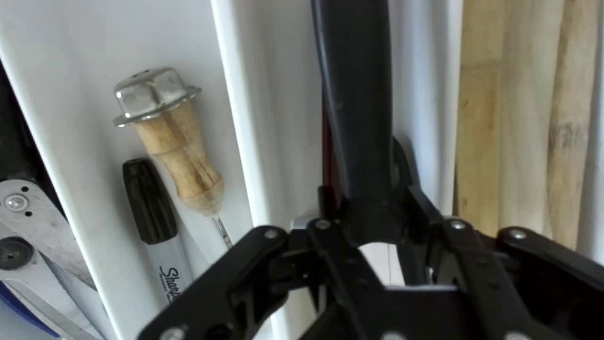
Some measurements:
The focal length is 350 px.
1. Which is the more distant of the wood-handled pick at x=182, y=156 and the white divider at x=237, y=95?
wood-handled pick
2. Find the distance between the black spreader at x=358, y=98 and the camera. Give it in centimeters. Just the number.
13.3
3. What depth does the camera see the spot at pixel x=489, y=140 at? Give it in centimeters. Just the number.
18.0
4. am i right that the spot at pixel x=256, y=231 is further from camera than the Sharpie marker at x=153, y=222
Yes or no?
No
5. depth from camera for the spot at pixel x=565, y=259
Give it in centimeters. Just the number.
10.4
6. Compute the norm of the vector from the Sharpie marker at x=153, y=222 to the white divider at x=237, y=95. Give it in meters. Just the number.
0.104
